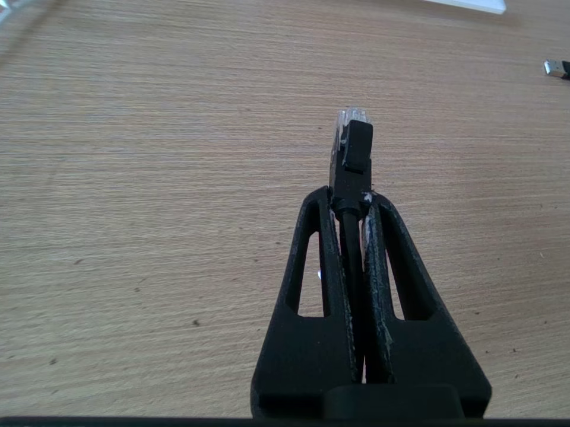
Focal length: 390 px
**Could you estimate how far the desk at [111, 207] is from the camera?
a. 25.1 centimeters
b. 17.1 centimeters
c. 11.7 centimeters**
b

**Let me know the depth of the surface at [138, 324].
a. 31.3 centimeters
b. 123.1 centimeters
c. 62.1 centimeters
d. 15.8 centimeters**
d

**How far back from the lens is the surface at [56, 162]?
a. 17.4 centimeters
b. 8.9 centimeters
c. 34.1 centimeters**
a

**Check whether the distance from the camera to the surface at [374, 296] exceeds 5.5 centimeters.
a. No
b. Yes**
b

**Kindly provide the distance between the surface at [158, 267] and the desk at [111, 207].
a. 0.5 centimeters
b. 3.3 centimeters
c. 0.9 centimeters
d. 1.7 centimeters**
b

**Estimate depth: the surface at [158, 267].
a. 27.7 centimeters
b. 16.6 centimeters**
b

